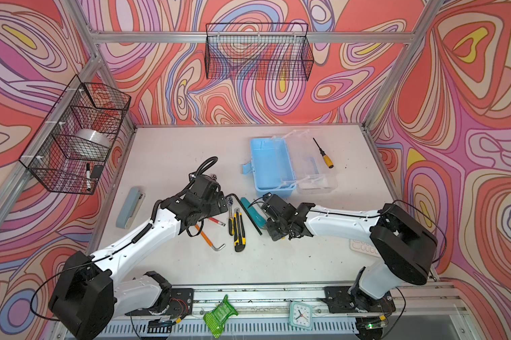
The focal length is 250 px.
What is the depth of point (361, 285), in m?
0.638
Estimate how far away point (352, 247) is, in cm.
85.2
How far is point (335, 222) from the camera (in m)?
0.558
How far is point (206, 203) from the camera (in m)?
0.725
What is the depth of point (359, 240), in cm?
52.9
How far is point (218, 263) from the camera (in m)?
0.832
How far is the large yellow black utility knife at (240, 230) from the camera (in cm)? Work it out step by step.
True size ≈ 15.2 cm
Endpoints: (240, 209), (240, 251)
Size in pixels = 251 - 209 = 42 px
Distance from the camera = focal length · true size / size in pixels = 250 · 15.2 / 42 = 90.5 cm
